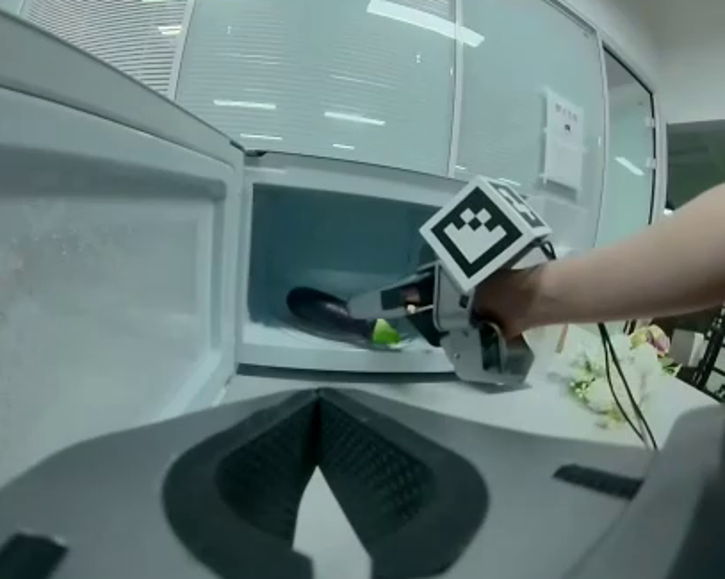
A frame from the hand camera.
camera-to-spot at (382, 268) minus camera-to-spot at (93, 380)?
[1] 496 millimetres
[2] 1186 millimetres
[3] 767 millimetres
[1]
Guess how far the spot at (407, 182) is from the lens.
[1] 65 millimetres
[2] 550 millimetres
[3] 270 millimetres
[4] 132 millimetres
[3]
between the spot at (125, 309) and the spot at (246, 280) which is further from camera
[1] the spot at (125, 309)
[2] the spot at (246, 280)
[2]
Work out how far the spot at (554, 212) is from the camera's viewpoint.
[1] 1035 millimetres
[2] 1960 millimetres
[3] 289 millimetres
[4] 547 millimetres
[3]
